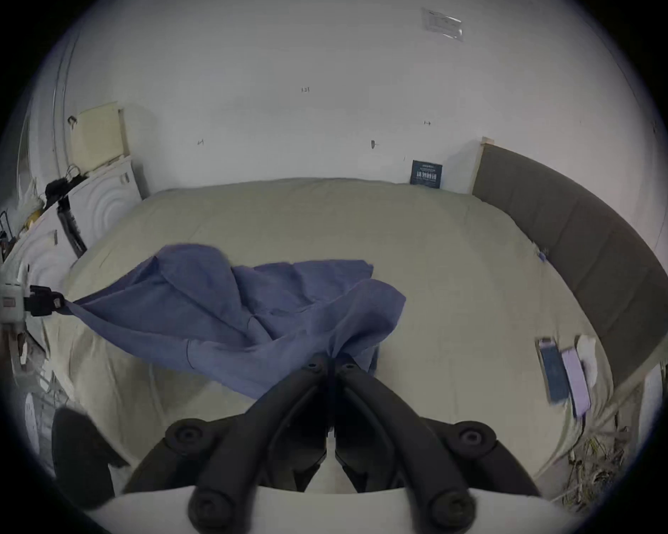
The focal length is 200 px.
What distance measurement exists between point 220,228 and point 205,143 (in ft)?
2.592

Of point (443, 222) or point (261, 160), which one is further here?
point (261, 160)

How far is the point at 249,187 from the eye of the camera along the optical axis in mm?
841

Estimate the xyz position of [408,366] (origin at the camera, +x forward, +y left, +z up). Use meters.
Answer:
(0.249, -0.105, -0.140)

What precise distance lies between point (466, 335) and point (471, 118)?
110.2cm

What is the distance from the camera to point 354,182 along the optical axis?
88.2 cm

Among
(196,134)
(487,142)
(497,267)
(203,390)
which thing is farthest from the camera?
(196,134)

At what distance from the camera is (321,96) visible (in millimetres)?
729

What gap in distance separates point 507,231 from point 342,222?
57.0cm

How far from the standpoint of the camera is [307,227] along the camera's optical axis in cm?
52.8

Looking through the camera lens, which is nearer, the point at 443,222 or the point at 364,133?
the point at 443,222

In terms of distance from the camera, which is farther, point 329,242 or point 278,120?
point 278,120

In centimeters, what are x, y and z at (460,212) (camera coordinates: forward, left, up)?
(63.7, -46.8, 20.4)

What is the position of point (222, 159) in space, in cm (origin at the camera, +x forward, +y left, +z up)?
(92.9, 63.4, 61.5)

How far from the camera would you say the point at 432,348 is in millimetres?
267

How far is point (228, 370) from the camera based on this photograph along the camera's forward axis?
0.547 ft

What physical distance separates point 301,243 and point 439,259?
1.072 feet

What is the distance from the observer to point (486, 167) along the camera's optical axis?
0.725 metres

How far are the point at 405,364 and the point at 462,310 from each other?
0.519 ft

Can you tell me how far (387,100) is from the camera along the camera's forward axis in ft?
2.362

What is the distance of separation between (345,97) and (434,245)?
0.816m

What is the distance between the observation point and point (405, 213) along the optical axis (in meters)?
0.611

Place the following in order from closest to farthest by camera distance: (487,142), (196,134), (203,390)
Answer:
(203,390) → (487,142) → (196,134)
